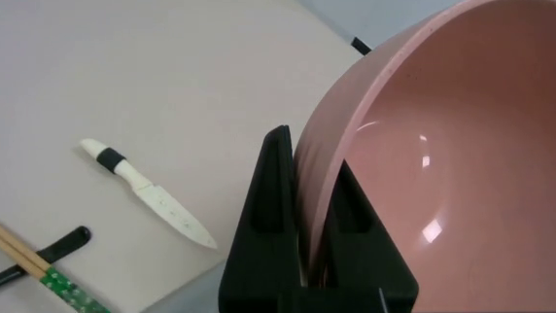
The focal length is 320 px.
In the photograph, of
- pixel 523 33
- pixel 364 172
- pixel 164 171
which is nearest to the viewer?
pixel 523 33

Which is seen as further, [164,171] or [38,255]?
[164,171]

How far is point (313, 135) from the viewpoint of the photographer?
3.73 inches

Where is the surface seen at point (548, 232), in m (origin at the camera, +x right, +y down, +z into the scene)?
(0.123, 0.035, 0.143)

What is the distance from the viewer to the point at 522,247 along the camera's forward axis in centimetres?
14.8

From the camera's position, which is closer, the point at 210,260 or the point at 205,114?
the point at 210,260

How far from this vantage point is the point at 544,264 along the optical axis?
5.58 inches

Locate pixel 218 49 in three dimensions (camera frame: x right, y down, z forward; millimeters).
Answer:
(-111, -198, 586)

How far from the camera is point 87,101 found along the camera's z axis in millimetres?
404

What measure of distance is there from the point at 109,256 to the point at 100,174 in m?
0.097

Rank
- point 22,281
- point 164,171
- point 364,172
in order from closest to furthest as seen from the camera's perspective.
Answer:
point 364,172 < point 22,281 < point 164,171

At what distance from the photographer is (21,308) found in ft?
0.780

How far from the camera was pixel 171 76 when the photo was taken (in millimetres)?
491

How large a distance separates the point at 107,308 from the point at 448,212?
26.4cm

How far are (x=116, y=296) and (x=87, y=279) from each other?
0.029 m

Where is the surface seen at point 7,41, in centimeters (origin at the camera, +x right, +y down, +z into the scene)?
(-37.8, -16.1, 43.7)

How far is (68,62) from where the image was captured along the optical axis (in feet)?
1.455

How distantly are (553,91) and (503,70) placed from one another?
0.072ft

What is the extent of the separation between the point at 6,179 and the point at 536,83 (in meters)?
0.412

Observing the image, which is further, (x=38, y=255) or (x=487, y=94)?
(x=38, y=255)

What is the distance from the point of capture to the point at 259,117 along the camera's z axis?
48.4 cm

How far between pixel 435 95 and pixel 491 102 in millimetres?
25

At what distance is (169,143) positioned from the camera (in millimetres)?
396
